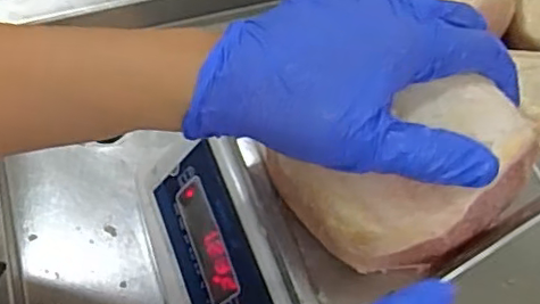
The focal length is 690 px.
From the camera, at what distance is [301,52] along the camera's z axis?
30.7cm

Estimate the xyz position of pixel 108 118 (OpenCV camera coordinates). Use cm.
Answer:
(-7.6, -1.6, 31.8)

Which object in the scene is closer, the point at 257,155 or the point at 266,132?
the point at 266,132

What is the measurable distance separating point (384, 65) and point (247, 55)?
59 millimetres

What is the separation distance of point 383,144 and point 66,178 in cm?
33.6

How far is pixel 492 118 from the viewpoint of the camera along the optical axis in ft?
1.064

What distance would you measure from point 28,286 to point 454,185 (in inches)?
13.31

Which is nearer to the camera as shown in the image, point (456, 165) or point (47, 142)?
point (456, 165)

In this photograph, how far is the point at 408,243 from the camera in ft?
1.042

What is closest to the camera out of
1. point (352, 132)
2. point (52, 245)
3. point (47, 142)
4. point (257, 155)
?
point (352, 132)

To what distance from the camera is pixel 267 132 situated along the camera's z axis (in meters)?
0.309

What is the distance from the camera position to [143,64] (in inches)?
12.02

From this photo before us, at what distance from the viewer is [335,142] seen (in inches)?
11.92

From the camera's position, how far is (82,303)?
51.0cm

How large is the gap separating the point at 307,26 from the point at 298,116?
0.044 m

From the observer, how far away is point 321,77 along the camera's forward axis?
0.303 metres

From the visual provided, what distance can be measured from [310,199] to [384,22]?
92 mm

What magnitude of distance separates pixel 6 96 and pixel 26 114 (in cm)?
1.3

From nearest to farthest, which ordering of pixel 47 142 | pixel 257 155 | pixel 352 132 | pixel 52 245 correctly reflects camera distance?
pixel 352 132 → pixel 47 142 → pixel 257 155 → pixel 52 245

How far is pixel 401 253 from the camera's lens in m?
0.328

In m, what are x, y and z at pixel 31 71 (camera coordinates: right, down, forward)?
(-0.111, -0.038, 0.309)

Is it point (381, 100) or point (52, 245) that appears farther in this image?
point (52, 245)

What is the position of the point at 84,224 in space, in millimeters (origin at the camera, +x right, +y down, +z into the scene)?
(-150, 59, 541)
